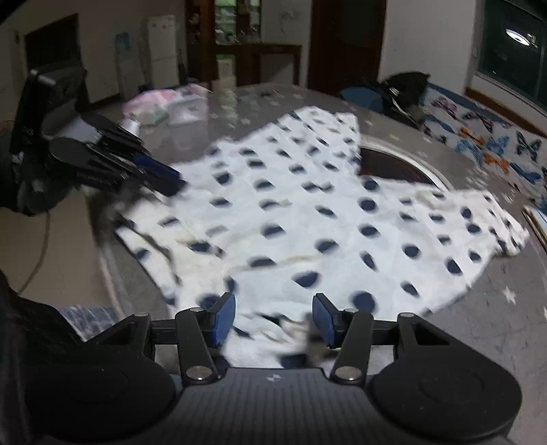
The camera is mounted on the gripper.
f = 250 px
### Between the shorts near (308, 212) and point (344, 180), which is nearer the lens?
shorts near (308, 212)

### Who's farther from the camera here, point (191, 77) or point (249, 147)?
point (191, 77)

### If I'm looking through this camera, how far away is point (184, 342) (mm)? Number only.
71

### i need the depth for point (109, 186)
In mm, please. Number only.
191

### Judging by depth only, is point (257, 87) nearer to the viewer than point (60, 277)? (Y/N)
Y

